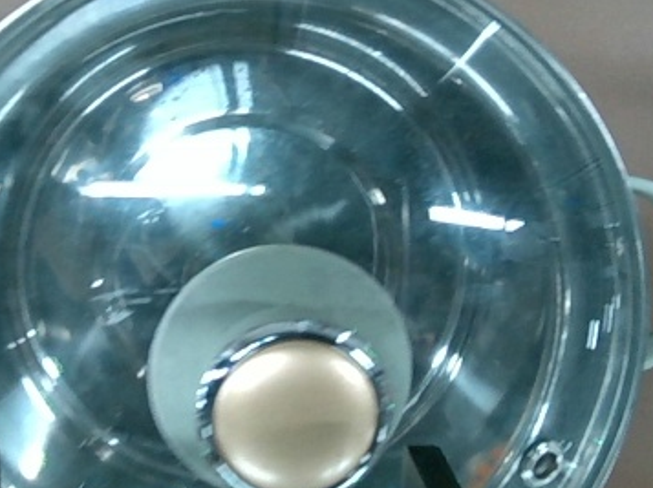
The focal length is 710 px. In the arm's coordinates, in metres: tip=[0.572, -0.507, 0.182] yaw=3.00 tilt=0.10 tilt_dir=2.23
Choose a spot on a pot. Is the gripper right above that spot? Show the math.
Pot: at (260, 214)
Going straight down, the gripper lands at: (202, 462)
Offset right in the image ≈ 0.018 m
Offset up in the image ≈ 0.049 m
Image right, in the arm's axes = (cos(yaw), sin(yaw)) = (cos(3.00), sin(3.00)) = (-0.990, 0.141)
Image up, in the arm's axes = (-sin(yaw), cos(yaw)) = (-0.141, -0.990)
Move = offset right × image right + offset up × image up = 0.018 × (-0.990, 0.141) + 0.049 × (-0.141, -0.990) = (-0.025, -0.046) m
New position = tip + move = (0.572, -0.507) + (-0.025, -0.046) = (0.547, -0.553) m
Distance to move = √((-0.025)² + (-0.046)²) = 0.052 m
Lined up (within 0.02 m)? 0.052 ≥ 0.02, so no
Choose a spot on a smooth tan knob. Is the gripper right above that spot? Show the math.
Smooth tan knob: at (297, 406)
Going straight down, the gripper lands at: (202, 462)
Offset right in the image ≈ 0.021 m
Offset up in the image ≈ 0.015 m
Image right, in the arm's axes = (cos(yaw), sin(yaw)) = (cos(3.00), sin(3.00)) = (-0.990, 0.141)
Image up, in the arm's axes = (-sin(yaw), cos(yaw)) = (-0.141, -0.990)
Move = offset right × image right + offset up × image up = 0.021 × (-0.990, 0.141) + 0.015 × (-0.141, -0.990) = (-0.023, -0.012) m
New position = tip + move = (0.572, -0.507) + (-0.023, -0.012) = (0.549, -0.519) m
Distance to move = √((-0.023)² + (-0.012)²) = 0.026 m
Lined up (within 0.02 m)? 0.026 ≥ 0.02, so no
